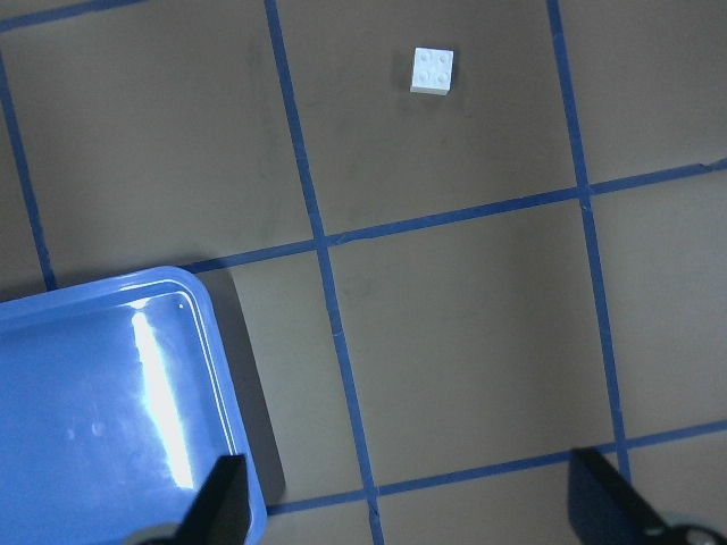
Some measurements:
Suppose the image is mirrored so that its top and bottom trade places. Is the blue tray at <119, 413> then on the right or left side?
Left

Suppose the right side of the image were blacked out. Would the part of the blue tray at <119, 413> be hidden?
No

